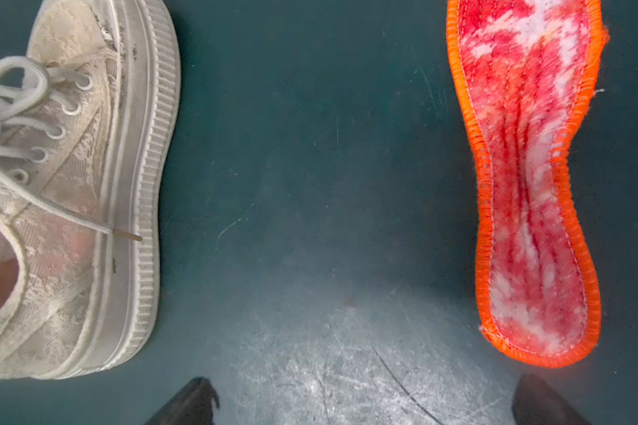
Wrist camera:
**If every pixel's x were replaced by width minus x, which side would the orange-edged red-and-white woven insole land on, right or left?**
left

**If the camera panned left, would the shoe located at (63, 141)'s distance from the centre of the view grow?**
no

**Suppose the frame gets spun around a half turn. Would the orange-edged red-and-white woven insole then be to the left or right of the shoe?**
left

**With a dark bar growing down from the image's top, would the shoe stay uncovered longer than the orange-edged red-and-white woven insole?**
yes

